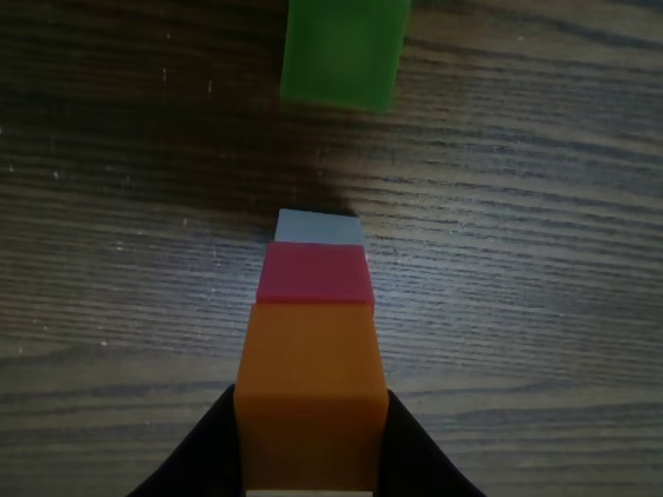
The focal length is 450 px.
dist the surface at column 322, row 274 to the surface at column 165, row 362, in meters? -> Close to 0.088 m.
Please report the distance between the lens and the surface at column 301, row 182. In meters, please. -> 0.138 m, roughly.
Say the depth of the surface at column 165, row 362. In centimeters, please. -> 16.4 cm, roughly.
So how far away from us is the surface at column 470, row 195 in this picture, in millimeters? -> I'd say 143 mm.
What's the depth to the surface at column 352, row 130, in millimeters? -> I'd estimate 132 mm.
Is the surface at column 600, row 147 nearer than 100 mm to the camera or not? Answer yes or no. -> No.
